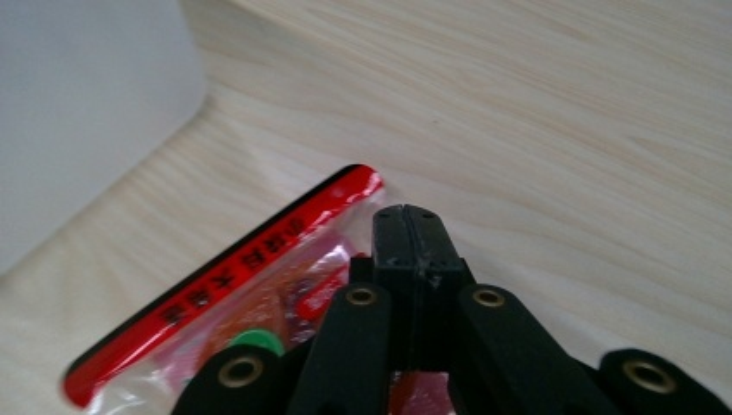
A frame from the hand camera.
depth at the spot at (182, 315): 122 mm
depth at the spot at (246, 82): 188 mm
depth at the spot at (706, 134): 172 mm
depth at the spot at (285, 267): 125 mm
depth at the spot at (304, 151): 168 mm
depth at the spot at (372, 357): 55 mm
